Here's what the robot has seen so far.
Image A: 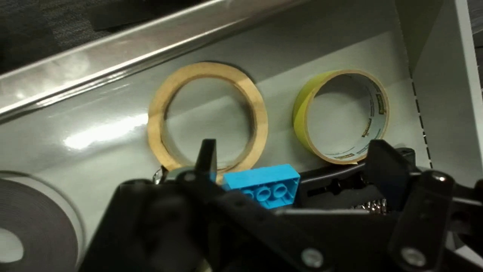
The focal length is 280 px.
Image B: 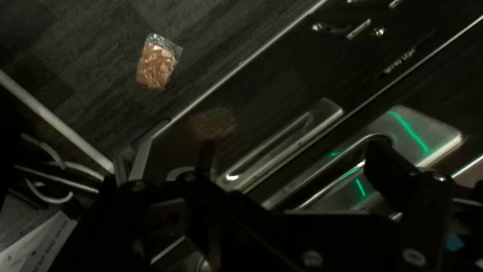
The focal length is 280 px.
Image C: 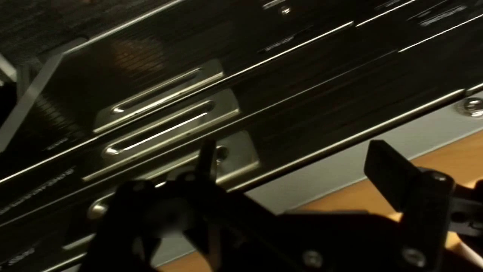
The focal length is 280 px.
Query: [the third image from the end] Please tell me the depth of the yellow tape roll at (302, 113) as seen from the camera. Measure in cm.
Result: Approximately 23 centimetres.
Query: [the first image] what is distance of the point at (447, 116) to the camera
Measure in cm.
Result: It's roughly 24 centimetres from the lens.
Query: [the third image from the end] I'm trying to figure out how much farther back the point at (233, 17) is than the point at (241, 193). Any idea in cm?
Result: 9 centimetres farther.
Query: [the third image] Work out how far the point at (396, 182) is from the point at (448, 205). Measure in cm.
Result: Roughly 4 centimetres.
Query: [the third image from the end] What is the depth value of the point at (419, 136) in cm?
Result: 27 centimetres from the camera.
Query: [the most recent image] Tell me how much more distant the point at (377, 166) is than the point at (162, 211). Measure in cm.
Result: 4 centimetres, approximately.
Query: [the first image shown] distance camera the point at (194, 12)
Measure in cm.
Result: The depth is 18 centimetres.
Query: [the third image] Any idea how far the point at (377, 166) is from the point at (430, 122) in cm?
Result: ~13 centimetres
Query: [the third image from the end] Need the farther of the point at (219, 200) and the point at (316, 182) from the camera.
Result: I think the point at (316, 182).
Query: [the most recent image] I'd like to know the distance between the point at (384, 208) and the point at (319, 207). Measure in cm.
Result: About 5 centimetres apart.
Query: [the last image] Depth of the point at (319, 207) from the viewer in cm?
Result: It's 22 centimetres away.
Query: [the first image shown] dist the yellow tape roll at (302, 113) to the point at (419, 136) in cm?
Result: I'd say 13 centimetres.
